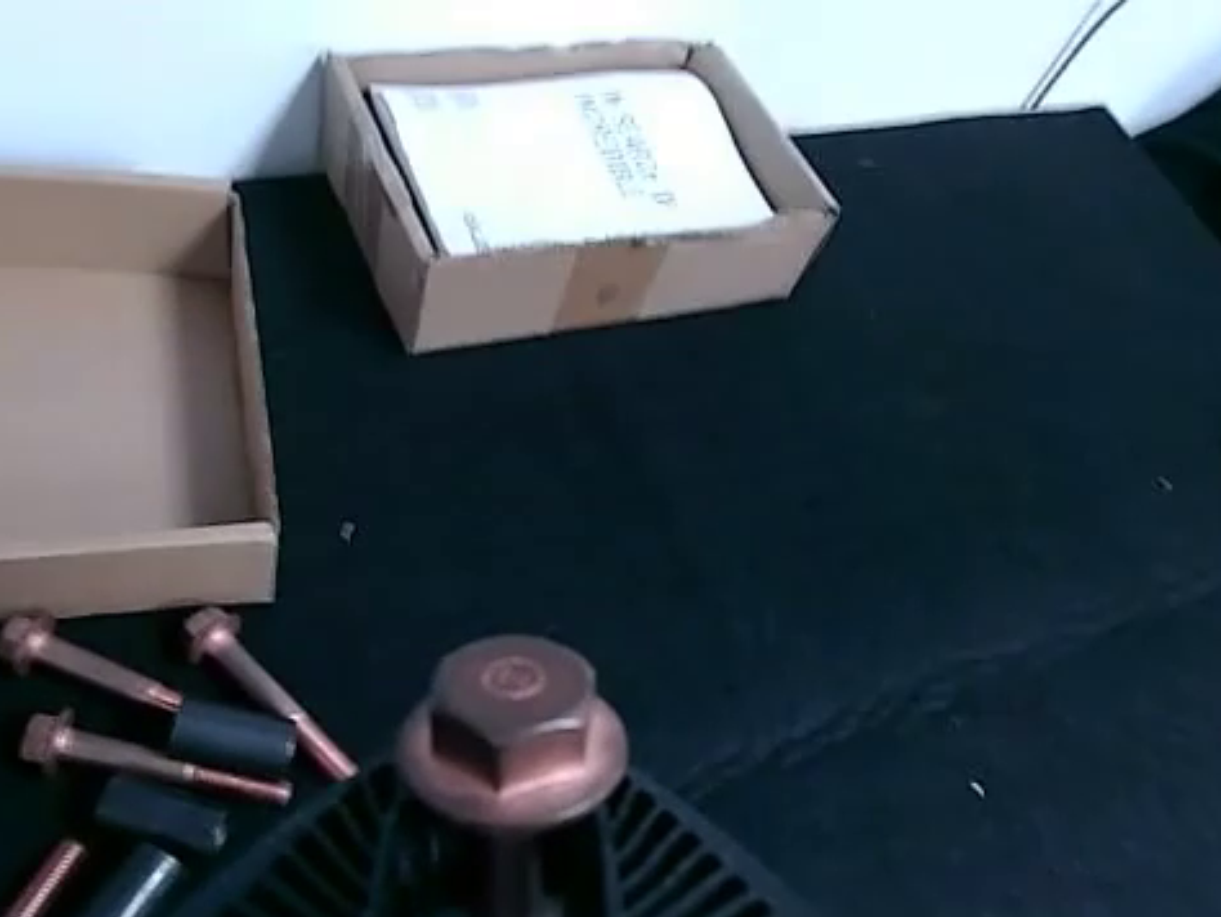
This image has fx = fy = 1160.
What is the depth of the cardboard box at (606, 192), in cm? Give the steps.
Actual size ≈ 19.7 cm
Endpoints: (344, 205), (822, 183)
Size in pixels = sqrt((822 - 344)^2 + (205 - 183)^2) = 479 px
Distance from the camera = focal length * actual size / size in pixels = 1160 * 19.7 / 479 = 47.7 cm
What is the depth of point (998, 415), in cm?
52.0
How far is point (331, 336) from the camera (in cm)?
43.9
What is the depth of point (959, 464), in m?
0.497
